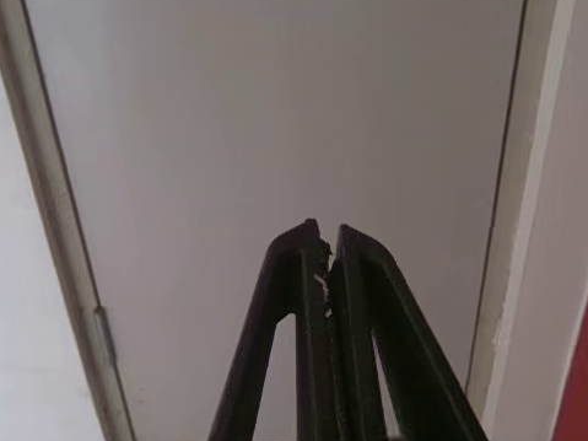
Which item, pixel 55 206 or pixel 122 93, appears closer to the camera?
pixel 122 93

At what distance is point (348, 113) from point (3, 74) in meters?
0.375

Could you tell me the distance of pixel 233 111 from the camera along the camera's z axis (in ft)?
2.985

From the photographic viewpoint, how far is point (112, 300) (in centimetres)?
107.0

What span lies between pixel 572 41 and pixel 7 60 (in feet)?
1.913

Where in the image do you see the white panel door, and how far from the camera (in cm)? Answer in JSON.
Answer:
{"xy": [265, 81], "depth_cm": 89.2}

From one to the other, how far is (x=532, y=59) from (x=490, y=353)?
0.438 m

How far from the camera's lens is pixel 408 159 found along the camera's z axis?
0.958 metres

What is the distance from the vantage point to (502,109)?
3.028 feet

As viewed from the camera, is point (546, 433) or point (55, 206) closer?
point (55, 206)

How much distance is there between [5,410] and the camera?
1.153m

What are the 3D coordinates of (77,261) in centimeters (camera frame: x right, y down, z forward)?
(-28.1, 5.3, 102.7)

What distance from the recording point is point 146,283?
1054mm

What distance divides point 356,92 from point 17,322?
0.537 meters

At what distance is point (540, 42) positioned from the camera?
87.4cm

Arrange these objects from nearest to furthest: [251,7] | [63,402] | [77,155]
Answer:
1. [251,7]
2. [77,155]
3. [63,402]

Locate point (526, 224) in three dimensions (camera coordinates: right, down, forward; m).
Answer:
(0.277, 0.006, 0.982)

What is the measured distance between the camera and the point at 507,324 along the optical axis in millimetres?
1078
